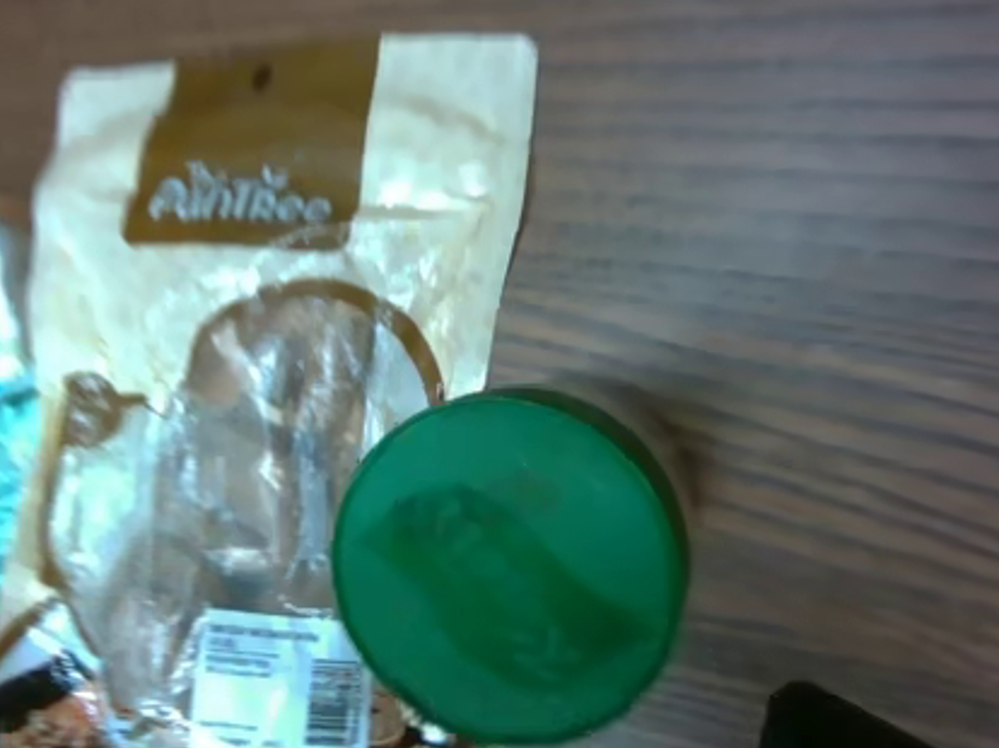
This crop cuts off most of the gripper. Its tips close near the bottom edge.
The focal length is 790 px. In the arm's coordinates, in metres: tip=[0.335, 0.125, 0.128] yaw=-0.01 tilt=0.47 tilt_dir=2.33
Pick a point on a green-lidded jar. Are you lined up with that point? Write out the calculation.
Green-lidded jar: pixel (507, 563)
Where the gripper would land: (484, 600)
Gap right in the image: about 0.004 m
Gap up in the image: about 0.007 m
Image right, in the arm's axes = (cos(yaw), sin(yaw)) = (cos(-0.01), sin(-0.01)) = (1.000, -0.010)
Image up, in the arm's axes = (-sin(yaw), cos(yaw)) = (0.010, 1.000)
Move = gap right * image right + gap up * image up = 0.004 * (1.000, -0.010) + 0.007 * (0.010, 1.000) = (0.004, 0.007) m
Target = tip + move = (0.335, 0.125) + (0.004, 0.007) = (0.339, 0.132) m
Distance to move = sqrt(0.004^2 + 0.007^2) = 0.008 m
Lined up (within 0.02 m)? 0.008 < 0.02, so yes
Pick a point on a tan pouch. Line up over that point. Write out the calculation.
Tan pouch: pixel (278, 363)
Where the gripper would land: (484, 600)
Gap right in the image: about -0.073 m
Gap up in the image: about 0.041 m
Image right, in the arm's axes = (cos(yaw), sin(yaw)) = (cos(-0.01), sin(-0.01)) = (1.000, -0.010)
Image up, in the arm's axes = (-sin(yaw), cos(yaw)) = (0.010, 1.000)
Move = gap right * image right + gap up * image up = -0.073 * (1.000, -0.010) + 0.041 * (0.010, 1.000) = (-0.073, 0.042) m
Target = tip + move = (0.335, 0.125) + (-0.073, 0.042) = (0.262, 0.167) m
Distance to move = sqrt((-0.073)^2 + 0.042^2) = 0.084 m
Lined up to begin with (within 0.02 m)? 0.084 >= 0.02, so no
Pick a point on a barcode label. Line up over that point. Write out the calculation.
Barcode label: pixel (278, 681)
Where the gripper would land: (484, 600)
Gap right in the image: about -0.071 m
Gap up in the image: about -0.048 m
Image right, in the arm's axes = (cos(yaw), sin(yaw)) = (cos(-0.01), sin(-0.01)) = (1.000, -0.010)
Image up, in the arm's axes = (-sin(yaw), cos(yaw)) = (0.010, 1.000)
Move = gap right * image right + gap up * image up = -0.071 * (1.000, -0.010) + (-0.048) * (0.010, 1.000) = (-0.071, -0.047) m
Target = tip + move = (0.335, 0.125) + (-0.071, -0.047) = (0.264, 0.078) m
Distance to move = sqrt((-0.071)^2 + (-0.047)^2) = 0.085 m
Lined up to begin with (within 0.02 m)? 0.085 >= 0.02, so no
